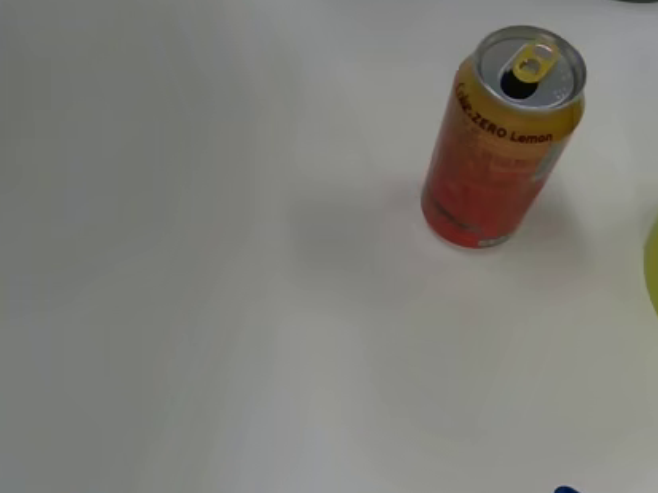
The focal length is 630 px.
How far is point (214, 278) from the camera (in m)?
0.379
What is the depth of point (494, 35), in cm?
30.6
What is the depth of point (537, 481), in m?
0.346
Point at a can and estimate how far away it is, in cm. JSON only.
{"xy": [502, 125], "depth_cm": 29.6}
